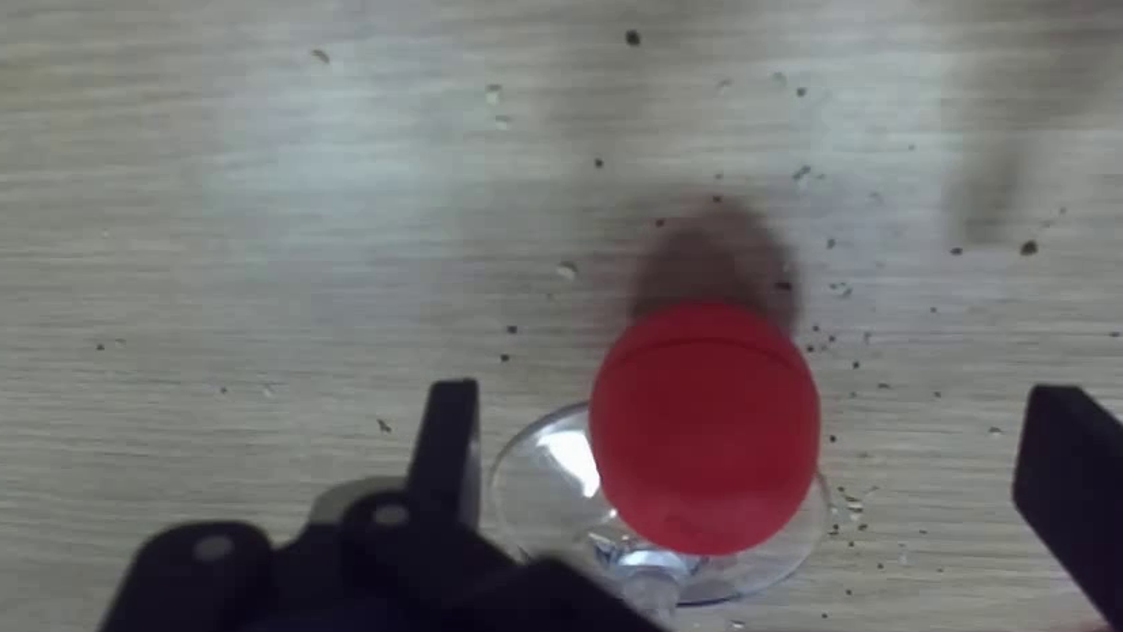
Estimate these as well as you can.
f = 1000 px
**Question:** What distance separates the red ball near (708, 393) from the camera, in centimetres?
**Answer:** 16.3cm

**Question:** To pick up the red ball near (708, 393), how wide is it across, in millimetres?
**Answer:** 39mm

